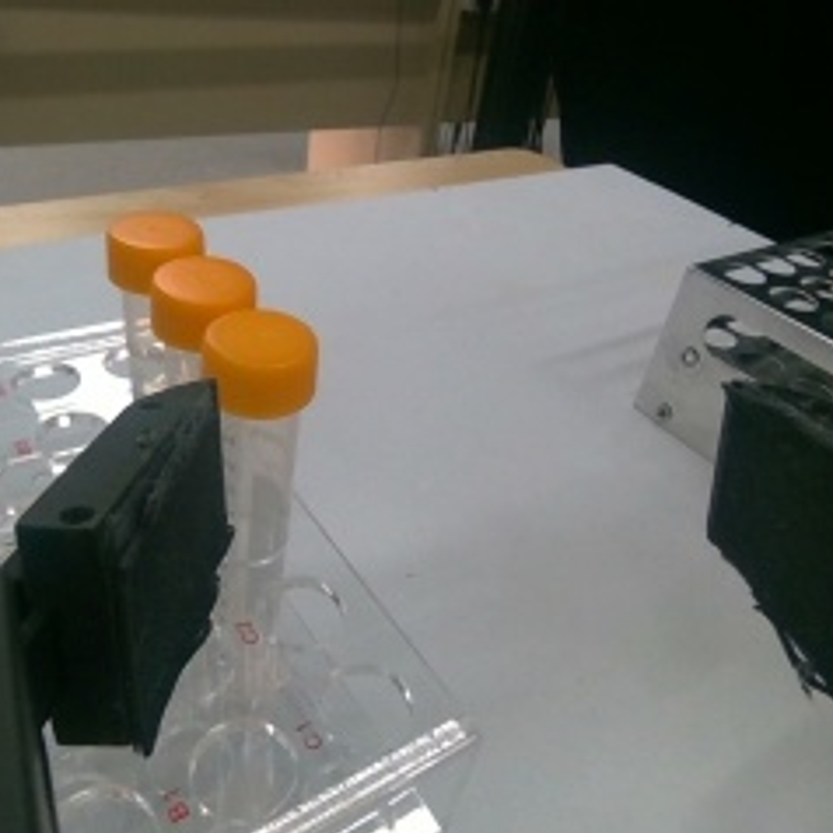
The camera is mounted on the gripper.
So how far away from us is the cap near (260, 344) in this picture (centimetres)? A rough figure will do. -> 14
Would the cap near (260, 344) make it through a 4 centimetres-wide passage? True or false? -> True.
